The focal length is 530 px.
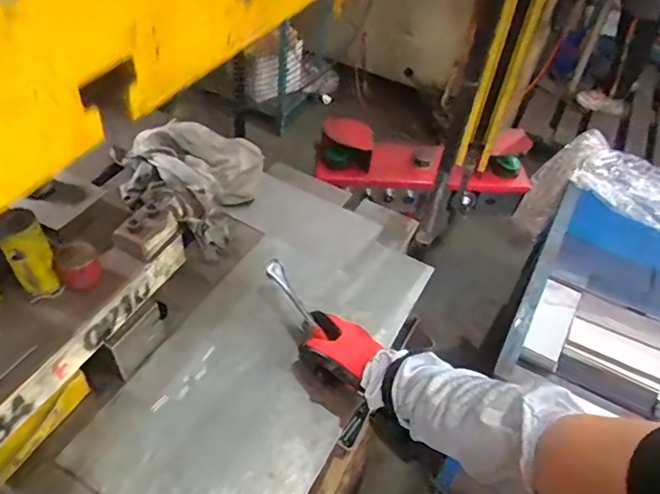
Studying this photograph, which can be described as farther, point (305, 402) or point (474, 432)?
point (305, 402)

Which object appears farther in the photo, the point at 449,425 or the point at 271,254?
the point at 271,254

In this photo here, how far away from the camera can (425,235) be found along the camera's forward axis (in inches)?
34.65

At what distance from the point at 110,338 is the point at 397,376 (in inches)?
12.93

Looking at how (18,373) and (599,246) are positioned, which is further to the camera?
(599,246)

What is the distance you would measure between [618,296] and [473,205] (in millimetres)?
600

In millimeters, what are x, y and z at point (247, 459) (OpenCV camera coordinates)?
(-95, 247, 625)

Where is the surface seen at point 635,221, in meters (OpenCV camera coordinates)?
(0.971, -0.081, 1.666)

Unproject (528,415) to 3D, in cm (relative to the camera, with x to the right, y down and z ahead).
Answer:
(15.5, 13.2, 41.3)

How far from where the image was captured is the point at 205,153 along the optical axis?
0.94m

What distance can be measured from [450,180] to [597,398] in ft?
2.57

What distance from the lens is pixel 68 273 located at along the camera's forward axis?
1.960 feet

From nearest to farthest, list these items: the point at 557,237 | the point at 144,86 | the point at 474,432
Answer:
the point at 144,86 < the point at 474,432 < the point at 557,237

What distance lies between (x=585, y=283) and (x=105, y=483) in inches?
59.40

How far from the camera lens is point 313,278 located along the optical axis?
0.84 meters

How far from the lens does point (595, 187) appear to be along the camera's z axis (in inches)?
64.17

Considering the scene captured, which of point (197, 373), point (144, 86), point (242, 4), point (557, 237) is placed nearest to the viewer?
point (144, 86)

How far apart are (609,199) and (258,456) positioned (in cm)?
145.6

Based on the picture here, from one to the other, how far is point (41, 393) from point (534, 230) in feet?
4.75

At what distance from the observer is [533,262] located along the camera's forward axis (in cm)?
168.0

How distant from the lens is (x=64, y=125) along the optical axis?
28.1cm

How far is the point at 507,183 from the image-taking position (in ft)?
4.68

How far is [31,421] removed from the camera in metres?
0.57
